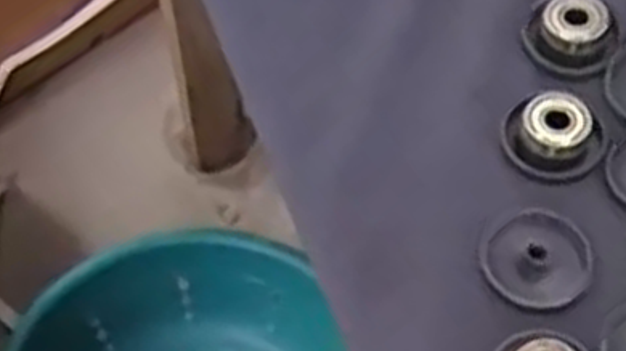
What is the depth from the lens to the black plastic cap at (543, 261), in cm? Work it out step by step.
Edge pixels: (480, 261), (593, 261)
Actual size parallel to the image plane: about 3.6 cm
Size in the image = 593 - 480 = 113 px
Focal length: about 1240 px
Depth = focal length * actual size / size in the image = 1240 * 3.6 / 113 = 39.5 cm
